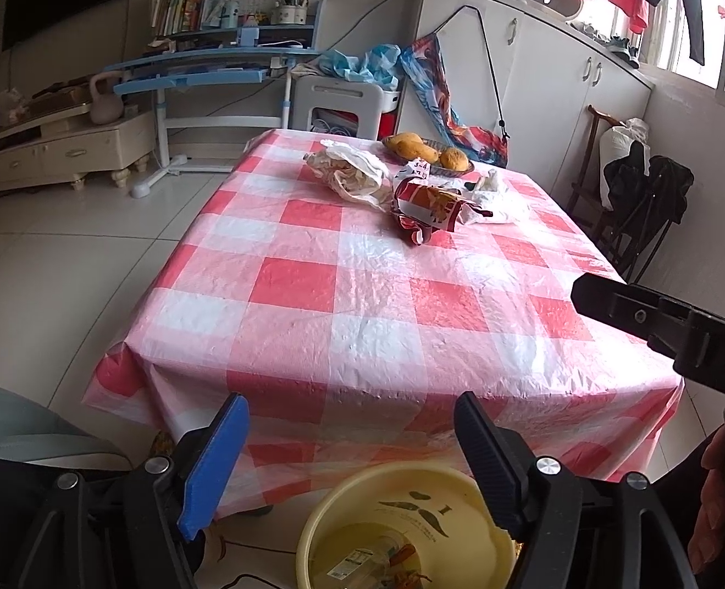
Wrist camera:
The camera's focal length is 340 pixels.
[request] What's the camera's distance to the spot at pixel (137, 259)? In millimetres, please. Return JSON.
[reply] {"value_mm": 845}
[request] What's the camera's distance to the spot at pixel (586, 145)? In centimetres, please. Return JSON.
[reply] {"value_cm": 118.6}
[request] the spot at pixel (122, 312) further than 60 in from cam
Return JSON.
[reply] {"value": false}
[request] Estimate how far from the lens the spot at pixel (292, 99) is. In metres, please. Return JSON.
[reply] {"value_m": 1.151}
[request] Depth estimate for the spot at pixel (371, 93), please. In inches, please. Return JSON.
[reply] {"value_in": 41.3}
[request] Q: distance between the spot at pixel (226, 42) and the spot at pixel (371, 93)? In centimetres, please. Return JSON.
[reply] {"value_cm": 70.7}
